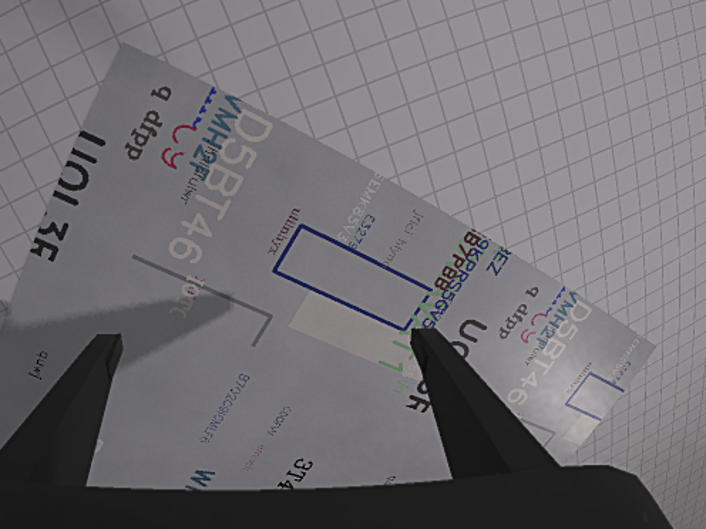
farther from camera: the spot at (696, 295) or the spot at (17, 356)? The spot at (696, 295)
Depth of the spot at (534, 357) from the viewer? Approximately 0.279 metres
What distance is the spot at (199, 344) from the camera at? Approximately 0.231 metres
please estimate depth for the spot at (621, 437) Approximately 0.328 metres
